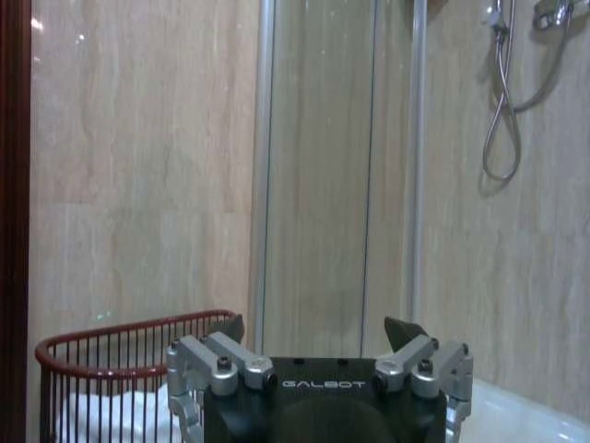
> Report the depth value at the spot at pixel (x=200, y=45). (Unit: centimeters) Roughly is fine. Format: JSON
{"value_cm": 78}
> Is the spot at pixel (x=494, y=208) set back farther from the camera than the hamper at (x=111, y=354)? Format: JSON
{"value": true}
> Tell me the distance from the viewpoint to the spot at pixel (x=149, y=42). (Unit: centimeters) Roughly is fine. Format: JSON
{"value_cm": 70}
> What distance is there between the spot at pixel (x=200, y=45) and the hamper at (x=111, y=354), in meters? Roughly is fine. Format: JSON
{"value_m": 0.60}
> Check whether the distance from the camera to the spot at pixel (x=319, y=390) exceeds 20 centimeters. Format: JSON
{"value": false}
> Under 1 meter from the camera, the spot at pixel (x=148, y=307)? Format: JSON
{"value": true}
